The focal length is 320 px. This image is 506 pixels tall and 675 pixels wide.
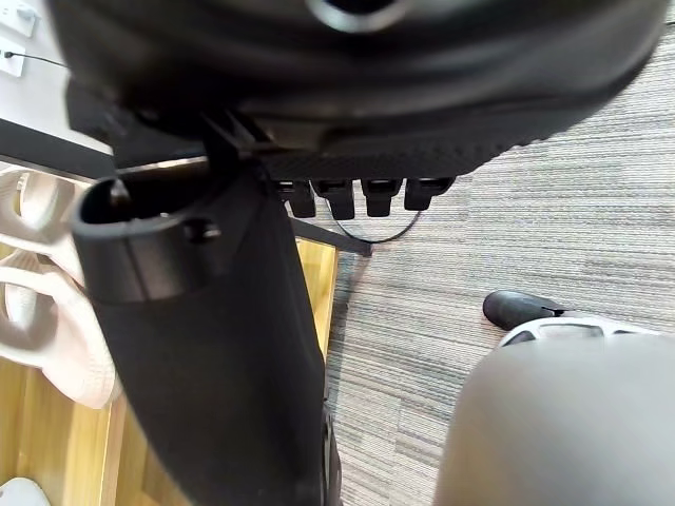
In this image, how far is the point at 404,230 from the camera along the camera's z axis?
24.71 inches

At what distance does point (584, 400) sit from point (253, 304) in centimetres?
11.5

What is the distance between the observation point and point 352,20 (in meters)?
0.04

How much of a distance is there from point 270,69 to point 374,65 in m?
0.01

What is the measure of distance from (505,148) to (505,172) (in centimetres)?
56.0

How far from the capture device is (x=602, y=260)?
1.533 feet

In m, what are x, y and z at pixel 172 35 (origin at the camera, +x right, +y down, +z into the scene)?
(-0.021, -0.027, 0.039)

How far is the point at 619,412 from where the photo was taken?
9.8 centimetres

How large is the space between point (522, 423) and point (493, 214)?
503 millimetres

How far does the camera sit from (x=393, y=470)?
58.7cm

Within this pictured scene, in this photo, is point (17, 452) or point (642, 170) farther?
point (642, 170)

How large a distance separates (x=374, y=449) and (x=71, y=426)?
48.9cm

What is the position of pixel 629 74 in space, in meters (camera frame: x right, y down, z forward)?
(0.044, -0.029, 0.048)

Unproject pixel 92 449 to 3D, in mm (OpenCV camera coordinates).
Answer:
(-231, 175, 285)

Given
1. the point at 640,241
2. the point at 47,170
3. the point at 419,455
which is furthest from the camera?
the point at 419,455

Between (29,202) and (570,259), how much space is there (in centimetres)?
69.6

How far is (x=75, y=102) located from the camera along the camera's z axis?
0.156 ft

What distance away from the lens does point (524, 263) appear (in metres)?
0.52

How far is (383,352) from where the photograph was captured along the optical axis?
0.62 m

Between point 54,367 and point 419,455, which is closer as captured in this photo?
point 54,367

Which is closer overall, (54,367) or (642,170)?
(54,367)

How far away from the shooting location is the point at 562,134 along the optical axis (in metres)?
0.51

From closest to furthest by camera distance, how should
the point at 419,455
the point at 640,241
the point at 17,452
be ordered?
the point at 17,452, the point at 640,241, the point at 419,455
